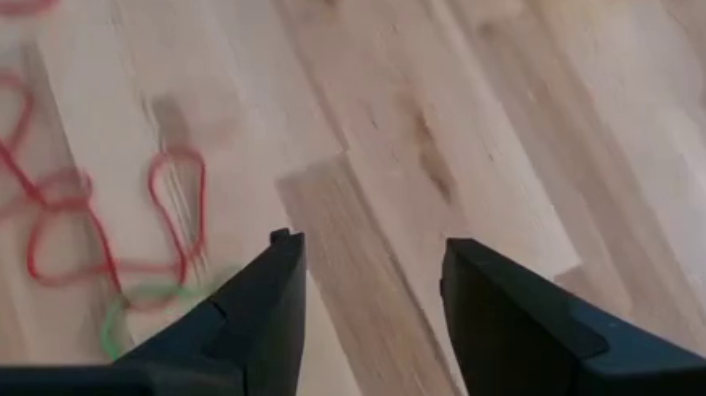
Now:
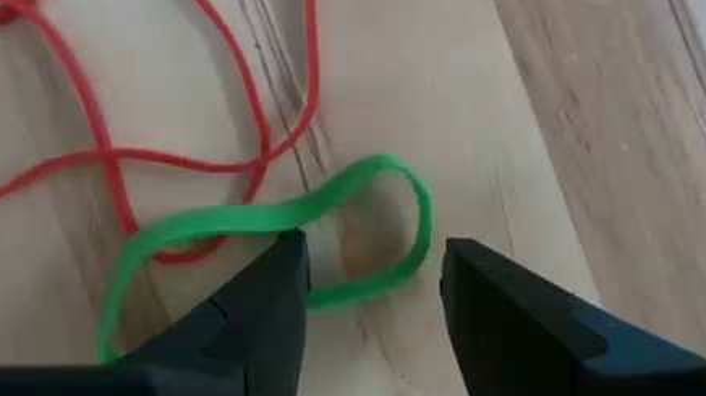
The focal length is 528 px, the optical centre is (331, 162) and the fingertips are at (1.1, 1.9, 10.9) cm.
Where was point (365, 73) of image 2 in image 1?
[225, 231]
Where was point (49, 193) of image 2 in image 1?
[84, 283]
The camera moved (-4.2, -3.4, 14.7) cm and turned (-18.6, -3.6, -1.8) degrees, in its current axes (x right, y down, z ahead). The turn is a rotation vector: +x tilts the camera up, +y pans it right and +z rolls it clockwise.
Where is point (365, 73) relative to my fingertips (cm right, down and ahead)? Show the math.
Same point in image 1: (225, 231)
Lens distortion: small
Without the rotation = (225, 231) rotated by (18.6, 3.6, 1.8) degrees = (259, 55)
Shift in x = 259 - 365 = -106 px
Pixels from centre = 259 - 331 = -72 px
Depth = (focal length * move right - pixels from centre * move ahead) / shift = (528 * (-4.2) - (-72) * 14.7) / (-106) = (-2217.6 - (-1058.4)) / (-106) = -1159.2 / (-106) = 10.9 cm
Right of the camera = (x - centre x) * depth / focal length = (365 - 331) * 10.9 / 528 = 0.7 cm
Down from the camera = (y - centre y) * depth / focal length = (73 - 162) * 10.9 / 528 = -1.8 cm
From the fingertips = (right, down, depth) - fingertips = (0.7, -1.8, 10.9) - (1.1, 1.9, 10.9) = (-0.4, -3.7, 0.0) cm
If I closed now, would that point be between the fingertips? no
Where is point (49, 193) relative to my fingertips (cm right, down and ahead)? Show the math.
Same point in image 1: (84, 283)
Lens distortion: small
Without the rotation = (84, 283) rotated by (18.6, 3.6, 1.8) degrees = (127, 102)
Shift in y = 102 - 193 = -91 px
Pixels from centre = 102 - 162 = -60 px
Depth = (focal length * move down - pixels from centre * move ahead) / shift = (528 * (-3.4) - (-60) * 14.7) / (-91) = (-1795.2 - (-882)) / (-91) = -913.2 / (-91) = 10.0 cm
Right of the camera = (x - centre x) * depth / focal length = (49 - 331) * 10.0 / 528 = -5.3 cm
Down from the camera = (y - centre y) * depth / focal length = (193 - 162) * 10.0 / 528 = 0.6 cm
From the fingertips = (right, down, depth) - fingertips = (-5.3, 0.6, 10.0) - (1.1, 1.9, 10.9) = (-6.4, -1.3, -0.9) cm
If I closed now, would that point be between the fingertips? no
